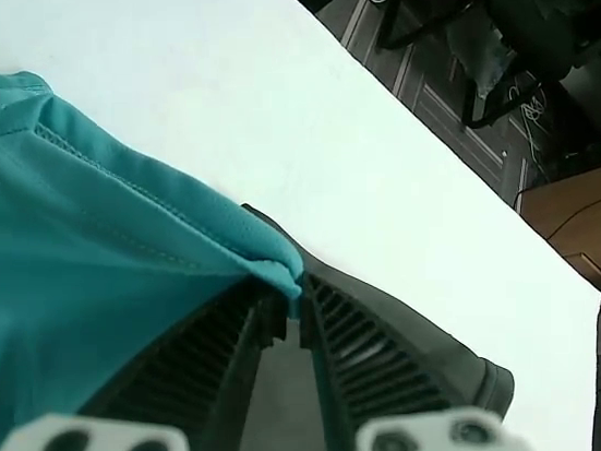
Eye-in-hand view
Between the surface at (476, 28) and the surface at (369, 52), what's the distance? 51.5 cm
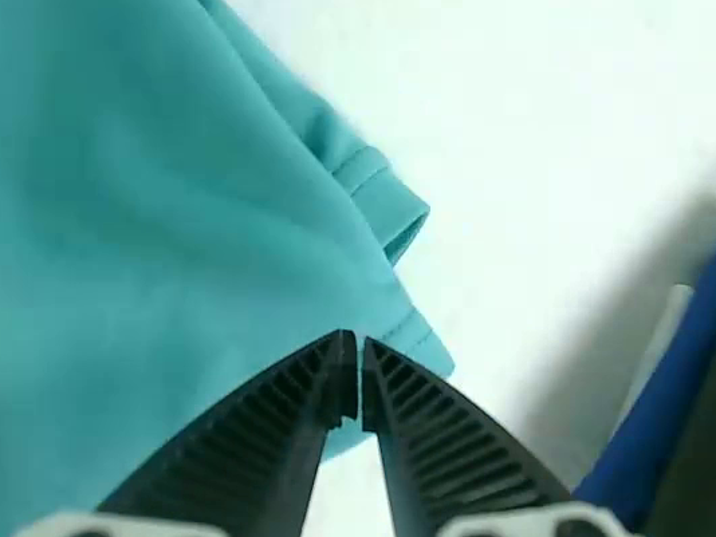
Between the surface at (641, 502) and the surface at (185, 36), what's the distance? 17.8 cm
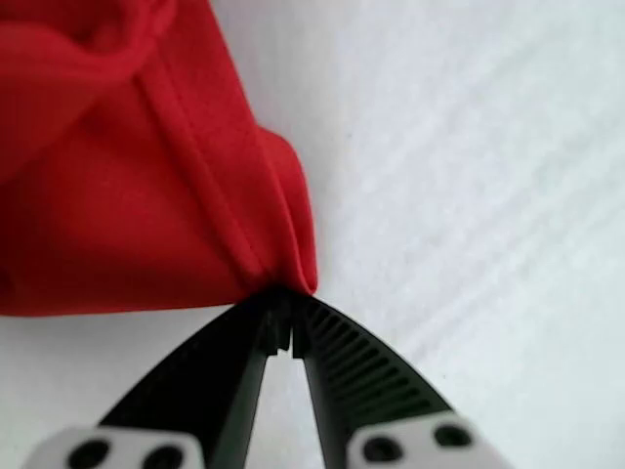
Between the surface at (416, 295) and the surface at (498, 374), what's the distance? 7.4 cm
